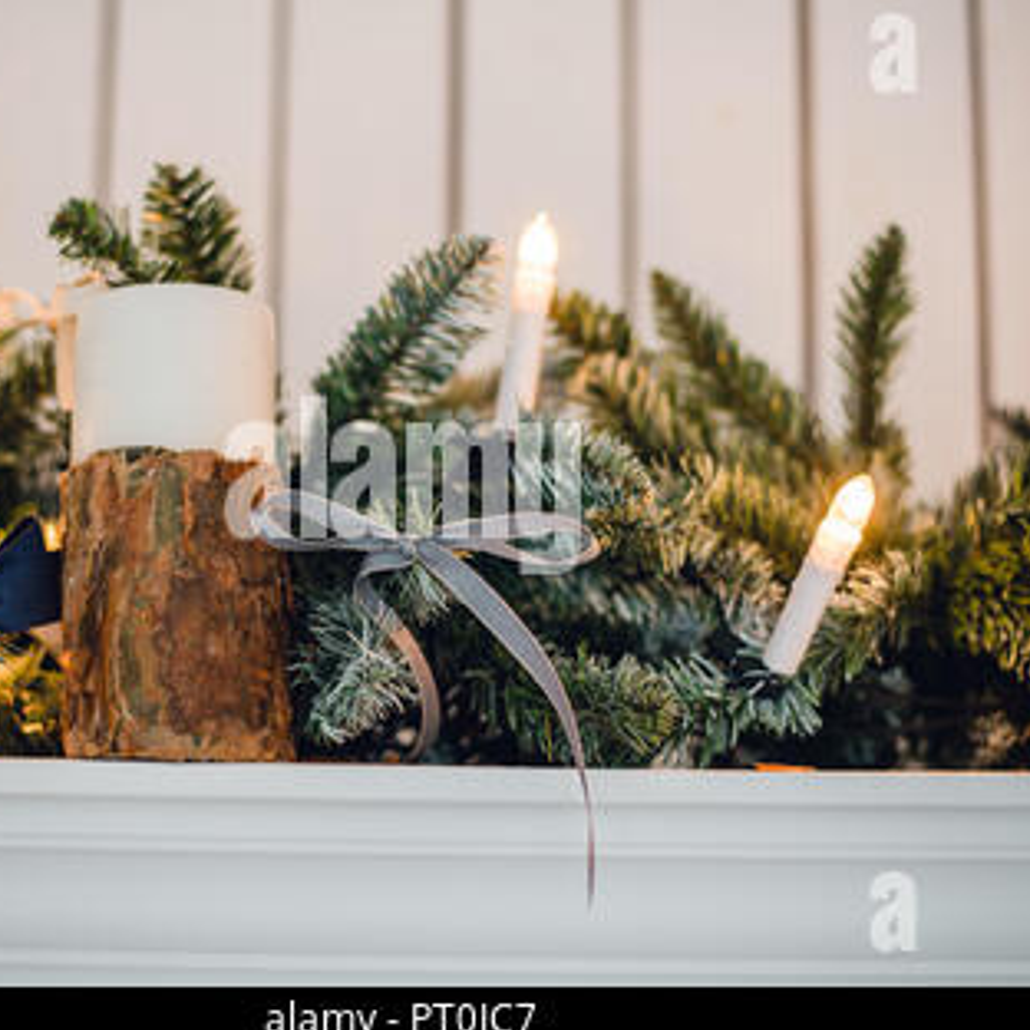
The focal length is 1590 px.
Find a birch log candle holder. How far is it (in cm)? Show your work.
Pixel: (170, 533)
Opposite edges: (163, 285), (176, 757)
Span in the image = √((176 − 163)² + (757 − 285)²) = 472 px
True span ≈ 20.3 cm
Distance from the camera = focal length × true span ÷ span in the image = 1590 × 20.3 ÷ 472 = 68.4 cm
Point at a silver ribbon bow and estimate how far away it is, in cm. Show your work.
Pixel: (453, 582)
Opposite edges: (285, 490), (592, 803)
Span in the image = √((592 − 285)² + (803 − 490)²) = 438 px
True span ≈ 18.8 cm
Distance from the camera = focal length × true span ÷ span in the image = 1590 × 18.8 ÷ 438 = 68.2 cm
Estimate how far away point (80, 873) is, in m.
0.661
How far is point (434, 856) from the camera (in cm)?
66.1
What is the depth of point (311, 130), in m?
1.032
